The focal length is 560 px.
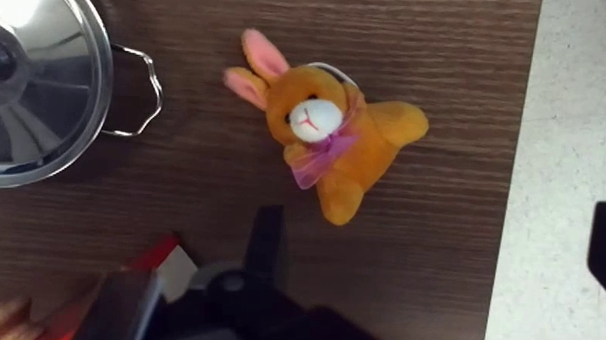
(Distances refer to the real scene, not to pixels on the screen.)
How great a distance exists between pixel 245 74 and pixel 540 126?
2.638 ft

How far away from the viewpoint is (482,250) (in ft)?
0.889

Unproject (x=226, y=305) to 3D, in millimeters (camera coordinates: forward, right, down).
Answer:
(113, -15, 27)

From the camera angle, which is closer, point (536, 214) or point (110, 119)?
point (110, 119)

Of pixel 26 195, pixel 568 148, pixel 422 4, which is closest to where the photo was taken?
pixel 422 4

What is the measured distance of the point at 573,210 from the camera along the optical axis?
37.98 inches

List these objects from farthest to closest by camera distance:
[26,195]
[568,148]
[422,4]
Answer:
[568,148], [26,195], [422,4]

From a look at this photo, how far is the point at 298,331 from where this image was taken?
9.5cm

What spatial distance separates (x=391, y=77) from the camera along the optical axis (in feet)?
0.829

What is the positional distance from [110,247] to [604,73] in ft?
2.899

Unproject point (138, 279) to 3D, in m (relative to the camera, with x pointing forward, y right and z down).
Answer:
(0.113, -0.032, 0.022)

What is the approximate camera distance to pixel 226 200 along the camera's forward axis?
0.892 feet

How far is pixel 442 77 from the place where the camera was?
0.823ft

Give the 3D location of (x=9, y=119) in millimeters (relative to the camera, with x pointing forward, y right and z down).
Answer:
(235, -117, -21)

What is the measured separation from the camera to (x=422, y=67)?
0.250 meters

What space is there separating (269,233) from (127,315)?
46mm

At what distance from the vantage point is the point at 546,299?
1.015 metres

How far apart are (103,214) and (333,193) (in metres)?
0.113

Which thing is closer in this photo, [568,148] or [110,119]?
[110,119]

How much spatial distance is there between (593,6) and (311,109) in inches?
32.83

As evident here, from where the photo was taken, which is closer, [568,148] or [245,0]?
[245,0]

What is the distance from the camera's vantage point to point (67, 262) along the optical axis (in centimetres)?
28.4

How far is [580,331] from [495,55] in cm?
96.6
